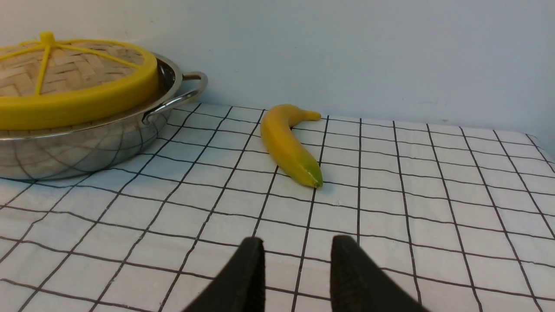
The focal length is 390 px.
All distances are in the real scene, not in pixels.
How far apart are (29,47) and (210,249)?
1.136 ft

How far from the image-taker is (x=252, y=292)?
8.7 cm

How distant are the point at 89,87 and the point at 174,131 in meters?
0.140

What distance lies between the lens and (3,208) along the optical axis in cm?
38.1

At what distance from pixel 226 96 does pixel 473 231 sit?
0.388 m

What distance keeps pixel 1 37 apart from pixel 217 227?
19.26 inches

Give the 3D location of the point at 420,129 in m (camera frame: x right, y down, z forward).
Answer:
(0.196, -0.049, 0.575)

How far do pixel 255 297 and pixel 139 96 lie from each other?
39.5cm

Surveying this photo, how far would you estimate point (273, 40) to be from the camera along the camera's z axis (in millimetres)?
547

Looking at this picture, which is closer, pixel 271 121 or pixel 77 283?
pixel 77 283

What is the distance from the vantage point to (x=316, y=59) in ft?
1.819

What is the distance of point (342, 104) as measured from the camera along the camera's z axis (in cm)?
58.9

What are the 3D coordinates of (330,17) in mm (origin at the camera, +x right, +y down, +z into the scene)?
(59, -192, 519)

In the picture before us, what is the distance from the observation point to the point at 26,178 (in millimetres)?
407

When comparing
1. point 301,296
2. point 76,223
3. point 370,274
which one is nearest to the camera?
point 370,274

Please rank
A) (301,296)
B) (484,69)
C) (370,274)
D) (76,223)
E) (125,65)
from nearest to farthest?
(370,274)
(301,296)
(76,223)
(125,65)
(484,69)

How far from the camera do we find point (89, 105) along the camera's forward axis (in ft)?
1.278

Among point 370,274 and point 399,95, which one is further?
point 399,95

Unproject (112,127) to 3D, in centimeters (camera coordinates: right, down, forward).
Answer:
(-17.6, -3.6, 40.1)

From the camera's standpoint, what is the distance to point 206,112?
58.2 centimetres

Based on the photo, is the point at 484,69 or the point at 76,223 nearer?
the point at 76,223

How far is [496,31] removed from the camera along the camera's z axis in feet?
1.664

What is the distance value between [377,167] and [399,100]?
0.144m
